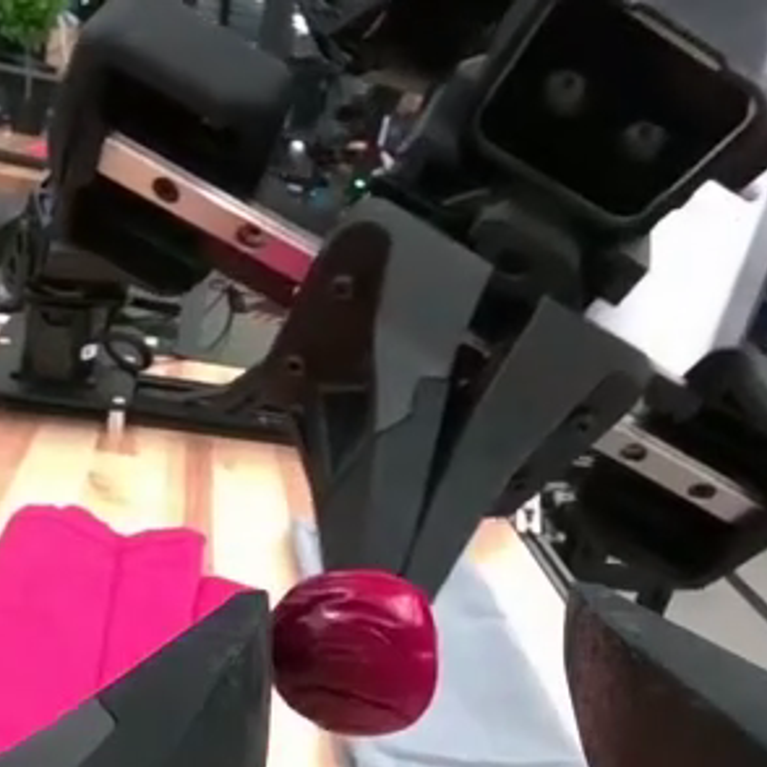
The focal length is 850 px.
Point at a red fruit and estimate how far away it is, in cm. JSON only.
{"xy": [350, 650], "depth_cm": 11.1}
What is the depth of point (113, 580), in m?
0.470
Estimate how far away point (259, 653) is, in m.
0.093
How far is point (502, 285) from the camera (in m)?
0.179
